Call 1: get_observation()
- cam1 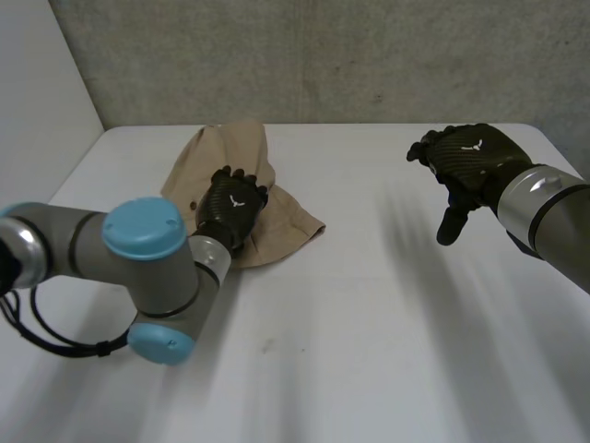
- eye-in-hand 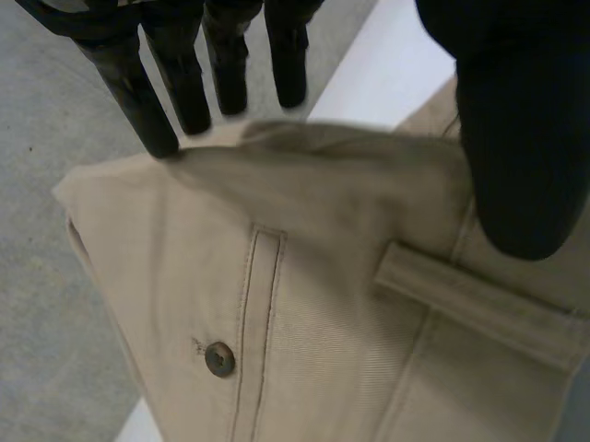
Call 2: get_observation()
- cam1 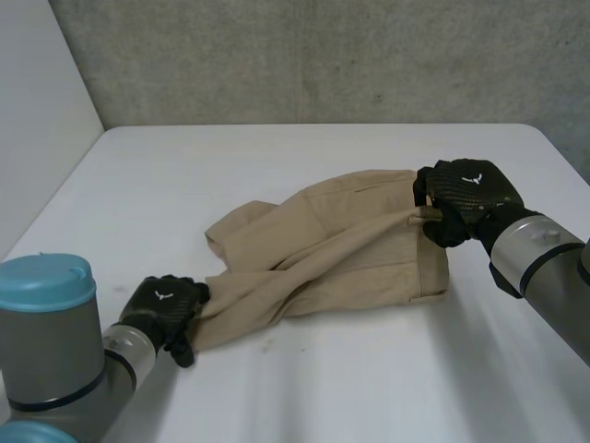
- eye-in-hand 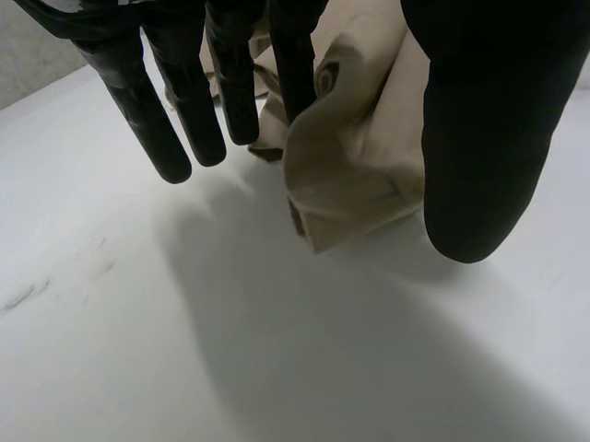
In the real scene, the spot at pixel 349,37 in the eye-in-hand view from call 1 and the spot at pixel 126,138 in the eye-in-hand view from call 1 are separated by 45.7 cm, point to point.
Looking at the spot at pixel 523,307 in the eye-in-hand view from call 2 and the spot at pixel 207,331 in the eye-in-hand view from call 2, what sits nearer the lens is the spot at pixel 523,307 in the eye-in-hand view from call 2.
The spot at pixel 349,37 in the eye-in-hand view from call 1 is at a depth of 70.4 cm.
